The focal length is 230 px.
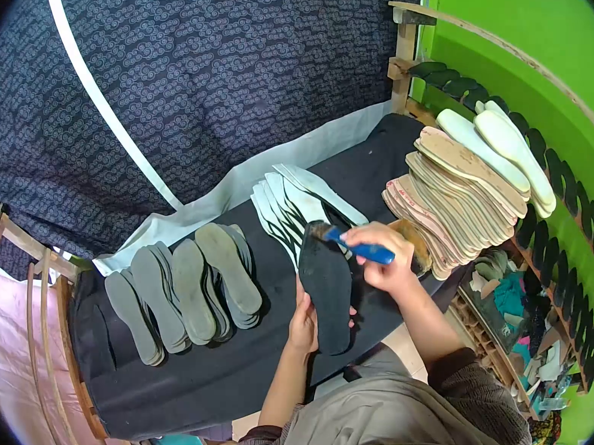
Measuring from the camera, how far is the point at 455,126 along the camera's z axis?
35.7cm

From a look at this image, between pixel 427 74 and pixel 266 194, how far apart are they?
0.607m

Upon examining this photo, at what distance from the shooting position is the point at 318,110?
72.9 cm

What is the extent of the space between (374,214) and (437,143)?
27.2cm

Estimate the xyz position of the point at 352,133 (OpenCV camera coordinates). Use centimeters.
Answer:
(22.5, -36.5, 89.2)

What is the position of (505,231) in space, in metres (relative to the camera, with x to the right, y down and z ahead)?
(0.367, 0.017, 0.288)

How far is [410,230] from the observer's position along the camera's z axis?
45.8 cm

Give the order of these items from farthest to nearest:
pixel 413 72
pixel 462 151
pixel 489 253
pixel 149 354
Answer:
pixel 489 253 → pixel 413 72 → pixel 149 354 → pixel 462 151

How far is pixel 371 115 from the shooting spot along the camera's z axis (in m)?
0.880

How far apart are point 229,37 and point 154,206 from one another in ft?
1.716

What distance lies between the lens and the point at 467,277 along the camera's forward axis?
26.07 inches

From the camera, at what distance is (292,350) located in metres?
0.340

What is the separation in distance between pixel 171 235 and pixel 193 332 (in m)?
0.468

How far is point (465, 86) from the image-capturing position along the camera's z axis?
0.492 m

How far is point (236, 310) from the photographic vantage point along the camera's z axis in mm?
434

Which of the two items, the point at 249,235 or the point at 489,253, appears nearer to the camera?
the point at 249,235

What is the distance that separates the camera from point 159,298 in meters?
0.441

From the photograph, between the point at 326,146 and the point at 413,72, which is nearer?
the point at 413,72

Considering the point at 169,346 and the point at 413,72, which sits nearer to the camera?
the point at 169,346

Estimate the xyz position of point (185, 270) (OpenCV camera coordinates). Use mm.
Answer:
(-247, 107, 468)

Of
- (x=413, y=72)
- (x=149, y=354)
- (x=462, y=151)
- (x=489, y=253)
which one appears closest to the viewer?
(x=462, y=151)

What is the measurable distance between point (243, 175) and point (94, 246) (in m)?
0.576

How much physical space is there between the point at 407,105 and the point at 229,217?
0.805 meters
